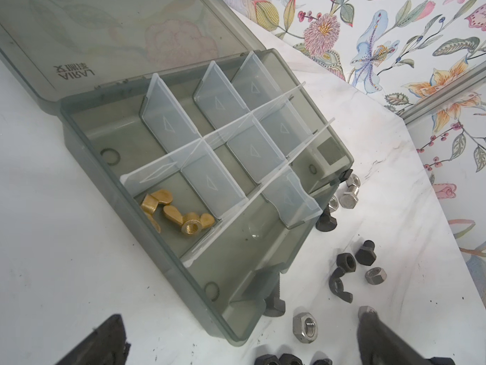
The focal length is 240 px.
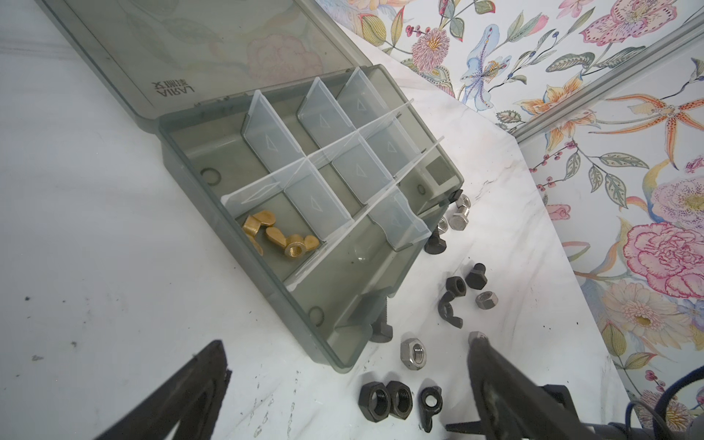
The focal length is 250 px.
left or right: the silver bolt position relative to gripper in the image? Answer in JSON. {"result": "right"}
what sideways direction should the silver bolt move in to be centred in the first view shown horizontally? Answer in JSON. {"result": "left"}
